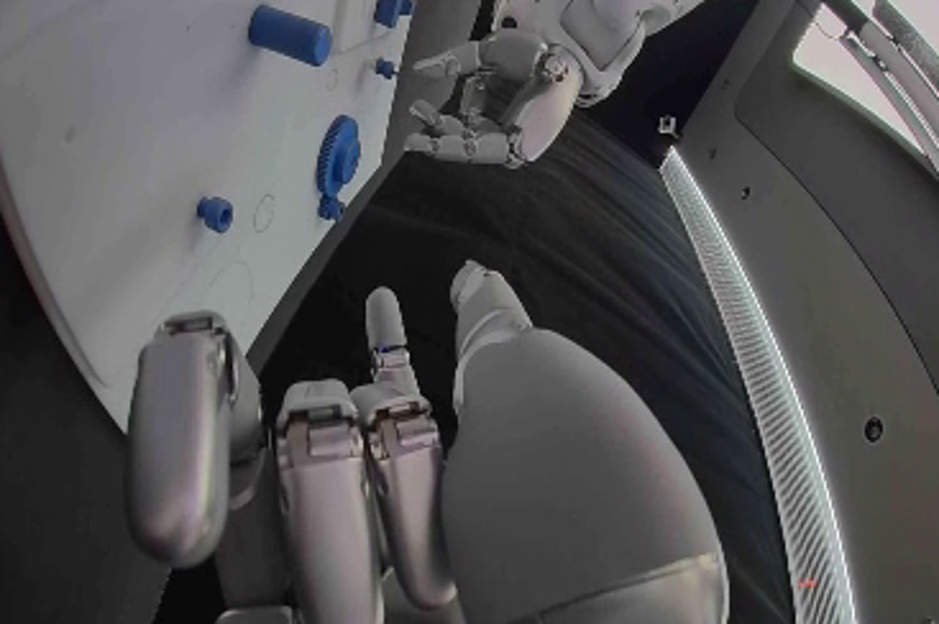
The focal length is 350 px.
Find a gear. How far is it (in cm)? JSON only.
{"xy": [339, 157], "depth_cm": 27.4}
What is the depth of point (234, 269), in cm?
19.6
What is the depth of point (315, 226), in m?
0.313
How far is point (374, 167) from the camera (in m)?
0.430
